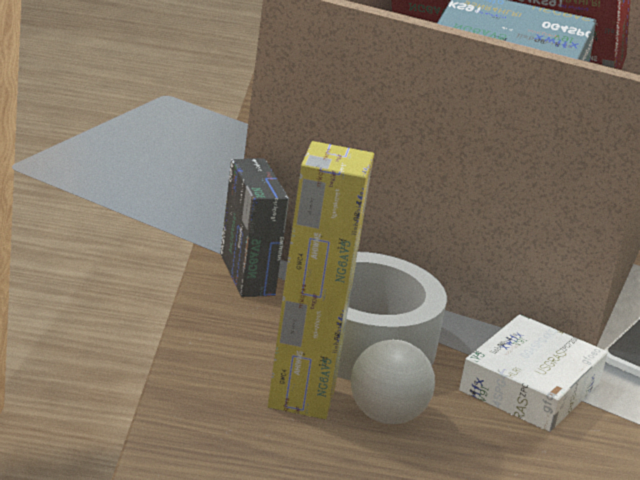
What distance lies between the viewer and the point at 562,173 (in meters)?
1.073

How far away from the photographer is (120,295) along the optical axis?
2.396 metres

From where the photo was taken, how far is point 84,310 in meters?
2.341

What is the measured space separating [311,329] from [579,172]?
241 millimetres

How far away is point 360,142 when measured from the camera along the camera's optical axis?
1.122m

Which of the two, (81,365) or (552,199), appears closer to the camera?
(552,199)

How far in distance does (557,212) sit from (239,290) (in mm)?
247

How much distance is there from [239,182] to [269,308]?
0.098 metres

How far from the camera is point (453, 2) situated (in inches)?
47.63

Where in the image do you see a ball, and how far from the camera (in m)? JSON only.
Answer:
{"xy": [392, 382], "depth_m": 0.973}

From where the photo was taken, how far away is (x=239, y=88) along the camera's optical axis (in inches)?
127.53

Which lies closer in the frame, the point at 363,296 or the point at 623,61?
the point at 363,296

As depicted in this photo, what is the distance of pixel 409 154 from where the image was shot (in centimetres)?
111.1

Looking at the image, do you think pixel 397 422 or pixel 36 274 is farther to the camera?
pixel 36 274

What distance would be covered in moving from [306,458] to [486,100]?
0.297 m

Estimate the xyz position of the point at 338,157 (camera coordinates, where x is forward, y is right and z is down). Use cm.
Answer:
(93.6, 1.2, -5.2)

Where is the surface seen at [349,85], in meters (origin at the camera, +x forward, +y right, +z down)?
(1.107, 0.022, -0.115)

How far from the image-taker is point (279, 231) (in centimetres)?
111.0
